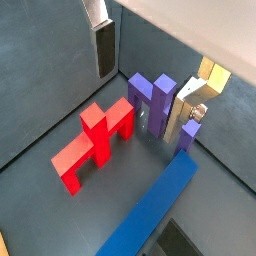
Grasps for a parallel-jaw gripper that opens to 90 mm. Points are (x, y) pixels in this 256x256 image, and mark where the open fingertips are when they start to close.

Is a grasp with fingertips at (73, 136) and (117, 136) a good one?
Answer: Yes

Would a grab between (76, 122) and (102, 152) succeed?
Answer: Yes

